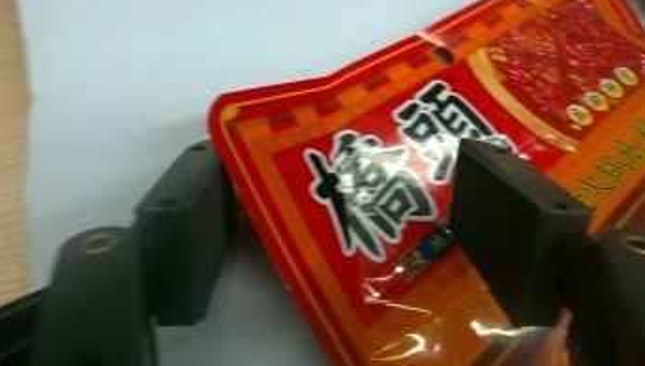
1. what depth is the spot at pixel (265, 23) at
The spot at pixel (265, 23) has a depth from the camera of 0.136m.
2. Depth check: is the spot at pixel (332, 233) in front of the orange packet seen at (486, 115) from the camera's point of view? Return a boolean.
True
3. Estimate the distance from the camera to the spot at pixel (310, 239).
The spot at pixel (310, 239) lies at roughly 0.095m from the camera.
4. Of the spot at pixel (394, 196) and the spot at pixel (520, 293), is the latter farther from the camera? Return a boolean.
False
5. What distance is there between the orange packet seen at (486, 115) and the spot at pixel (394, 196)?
distance from the orange packet seen at (486, 115) to the spot at pixel (394, 196) is roughly 0.046m
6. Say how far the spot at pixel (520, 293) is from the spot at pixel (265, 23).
Straight-line distance, the spot at pixel (520, 293) to the spot at pixel (265, 23): 0.111m.
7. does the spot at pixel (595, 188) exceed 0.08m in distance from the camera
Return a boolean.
True
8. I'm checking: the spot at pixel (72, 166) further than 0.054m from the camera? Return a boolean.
True
